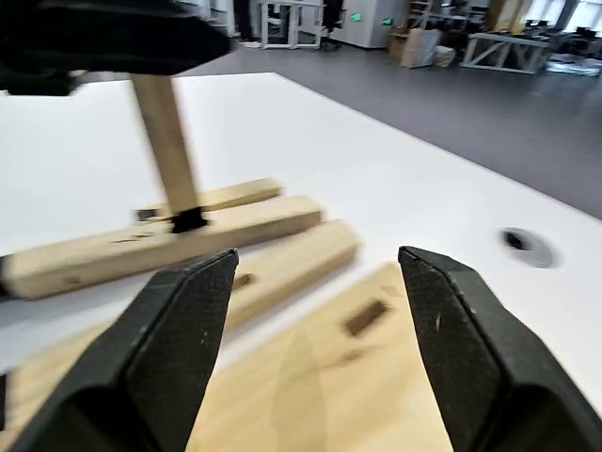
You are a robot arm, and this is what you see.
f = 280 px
Which of pixel (192, 285) or the crossbar at (167, 132) is the shorter distance from the camera?

Pixel (192, 285).

How far away does pixel (317, 325) sit from the point where this was shot in cm?

16.6 cm.

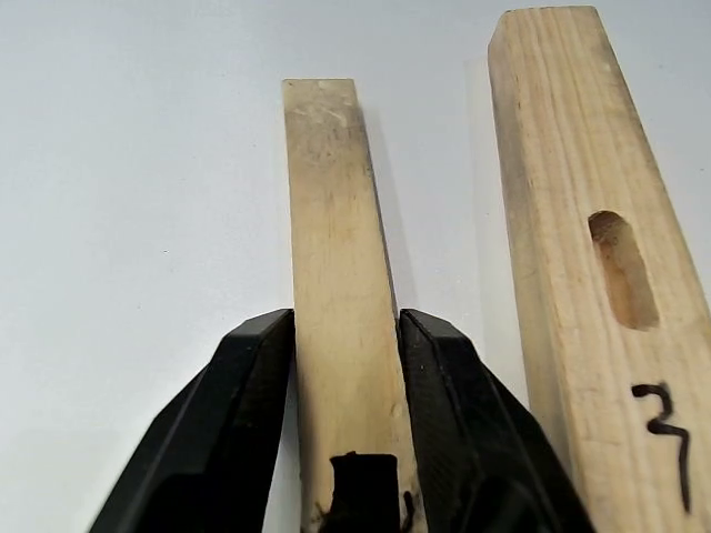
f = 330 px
Which of pixel (246, 394) or the loose crossbar at (334, 212) is the shorter distance from the camera?

Pixel (246, 394).

How far away does pixel (239, 151) sit from the point where this was shot in cm?

12.3 cm.

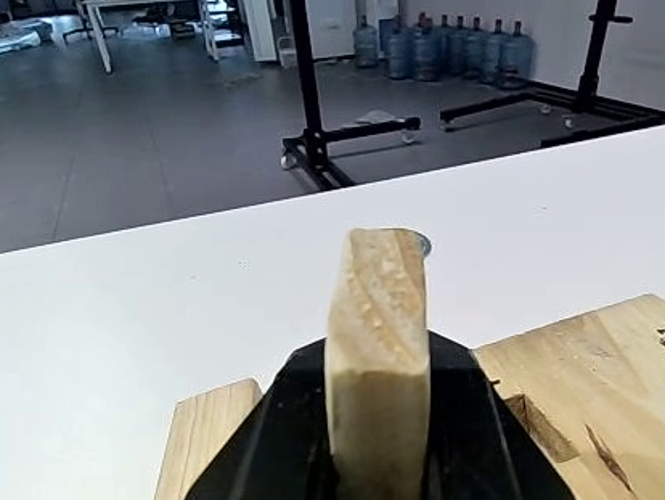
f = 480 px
Which of pixel (617, 185) or the short wooden leg at (379, 317) is the shorter distance from the camera?

The short wooden leg at (379, 317).

How far away does pixel (338, 319) sit from the point where this was shot in cm?

6.8 cm.

